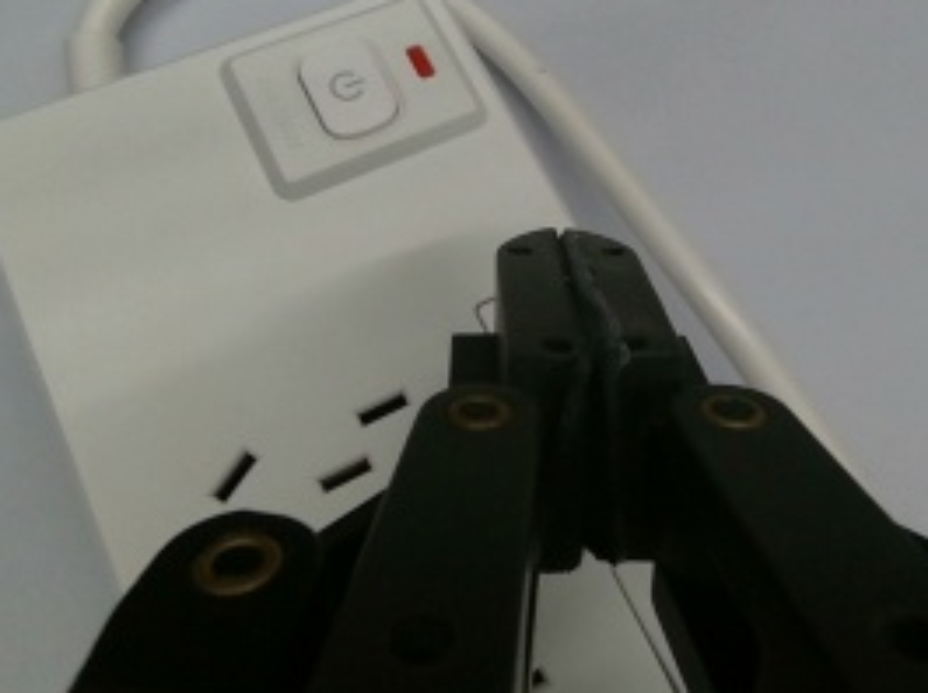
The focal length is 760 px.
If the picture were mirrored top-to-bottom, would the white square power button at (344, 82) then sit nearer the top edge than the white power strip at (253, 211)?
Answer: no
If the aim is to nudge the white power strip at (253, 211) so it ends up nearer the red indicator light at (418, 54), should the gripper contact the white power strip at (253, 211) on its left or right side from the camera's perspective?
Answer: left
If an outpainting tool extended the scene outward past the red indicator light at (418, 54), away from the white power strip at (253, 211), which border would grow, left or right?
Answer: right
